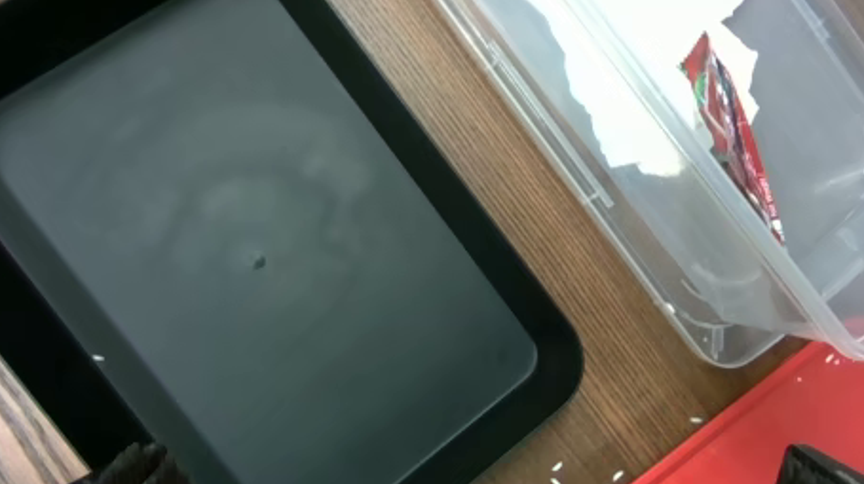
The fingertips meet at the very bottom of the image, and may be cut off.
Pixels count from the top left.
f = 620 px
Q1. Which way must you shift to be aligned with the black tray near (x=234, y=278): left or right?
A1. Left

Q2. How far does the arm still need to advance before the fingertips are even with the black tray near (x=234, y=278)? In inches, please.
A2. 7.2 inches

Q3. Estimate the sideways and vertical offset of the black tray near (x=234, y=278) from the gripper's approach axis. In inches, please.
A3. Left: 4.5 inches / down: 2.4 inches

